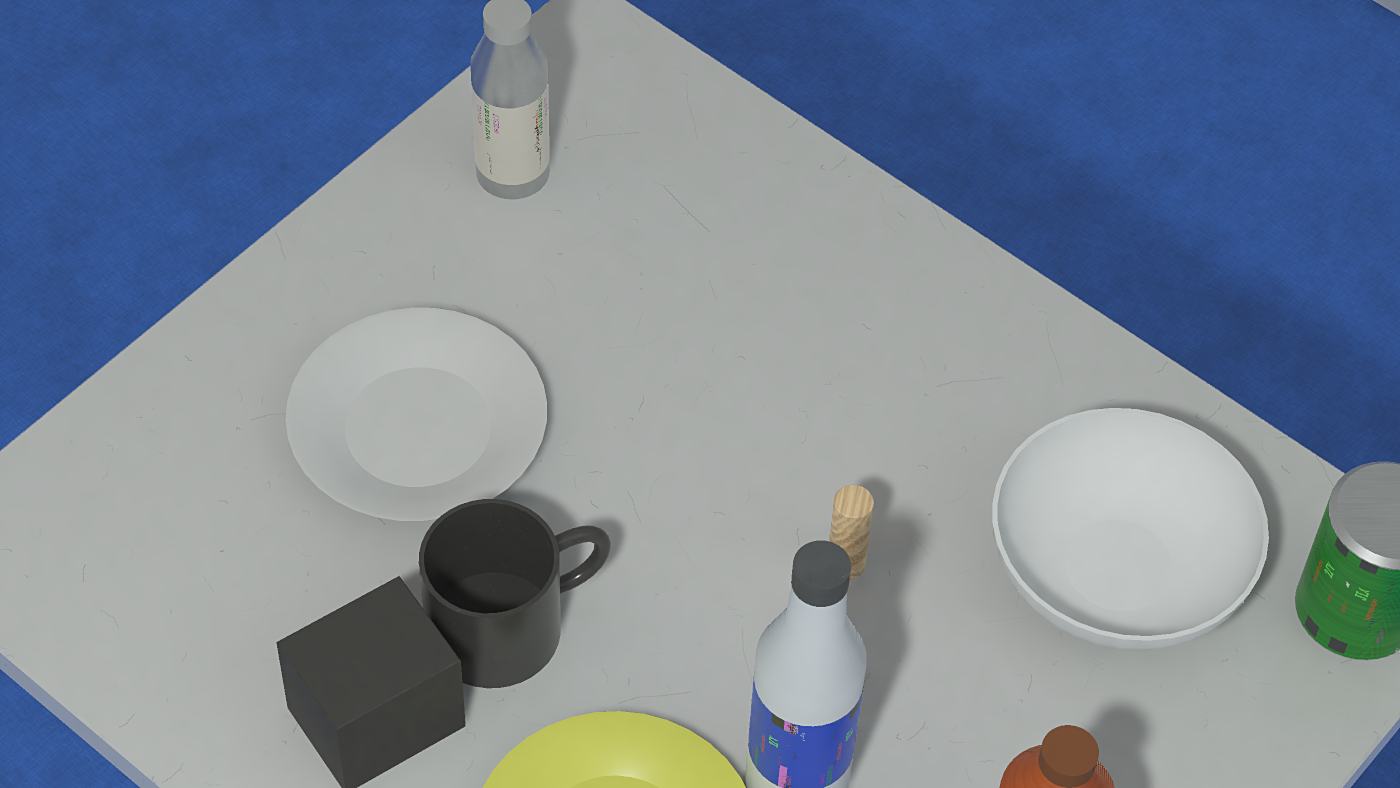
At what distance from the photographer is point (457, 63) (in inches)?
120.73

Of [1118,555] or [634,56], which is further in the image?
[634,56]

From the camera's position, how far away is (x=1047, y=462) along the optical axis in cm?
181.9

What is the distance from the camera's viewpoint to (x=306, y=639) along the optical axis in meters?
1.677

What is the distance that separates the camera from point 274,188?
9.726 ft

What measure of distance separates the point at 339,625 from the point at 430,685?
6.3cm

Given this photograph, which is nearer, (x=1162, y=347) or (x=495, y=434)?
(x=495, y=434)

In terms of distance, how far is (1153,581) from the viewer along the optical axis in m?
1.802

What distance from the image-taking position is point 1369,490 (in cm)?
171.6

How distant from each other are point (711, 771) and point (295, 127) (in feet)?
4.761

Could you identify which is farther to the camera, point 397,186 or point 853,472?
point 397,186

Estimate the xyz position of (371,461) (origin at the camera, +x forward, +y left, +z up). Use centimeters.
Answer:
(183.6, 20.2, -4.2)

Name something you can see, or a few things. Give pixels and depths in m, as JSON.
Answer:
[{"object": "cylinder", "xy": [852, 524], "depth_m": 1.749}, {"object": "mug", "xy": [501, 576], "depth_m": 1.790}]

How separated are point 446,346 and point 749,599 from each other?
0.259 meters

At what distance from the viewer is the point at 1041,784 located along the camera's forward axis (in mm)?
1564

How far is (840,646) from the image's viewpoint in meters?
1.576

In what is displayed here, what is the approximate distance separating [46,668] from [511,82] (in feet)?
1.512

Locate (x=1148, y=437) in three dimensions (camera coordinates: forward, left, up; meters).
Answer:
(1.824, -0.274, -0.027)
